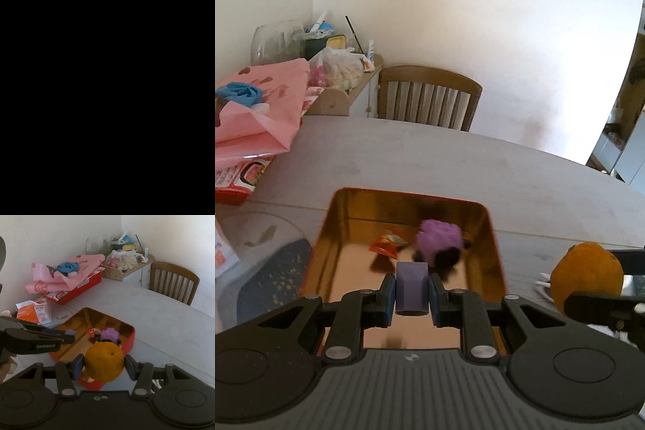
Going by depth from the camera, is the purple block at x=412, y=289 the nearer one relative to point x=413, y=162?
Yes.
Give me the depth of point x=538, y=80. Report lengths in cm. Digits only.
101.5
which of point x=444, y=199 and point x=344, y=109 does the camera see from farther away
point x=344, y=109
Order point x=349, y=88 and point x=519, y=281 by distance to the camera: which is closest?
point x=519, y=281
